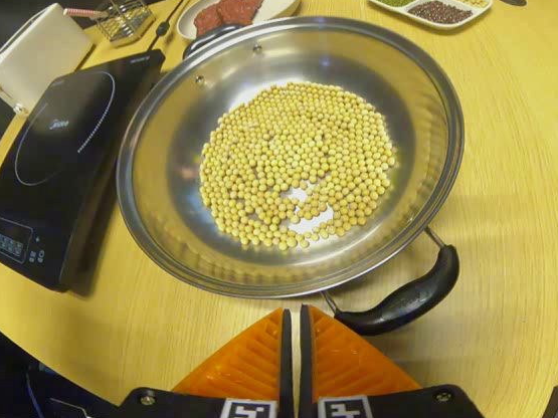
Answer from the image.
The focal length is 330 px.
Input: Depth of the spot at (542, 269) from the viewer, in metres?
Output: I'd estimate 0.186 metres.
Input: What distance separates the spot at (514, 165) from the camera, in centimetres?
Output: The camera is 22.7 centimetres from the spot at (514, 165).
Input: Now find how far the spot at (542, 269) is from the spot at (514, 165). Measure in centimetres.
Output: Somewhere around 10.7 centimetres.
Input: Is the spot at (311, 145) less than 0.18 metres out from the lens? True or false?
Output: False.
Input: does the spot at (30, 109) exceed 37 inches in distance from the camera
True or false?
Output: False.
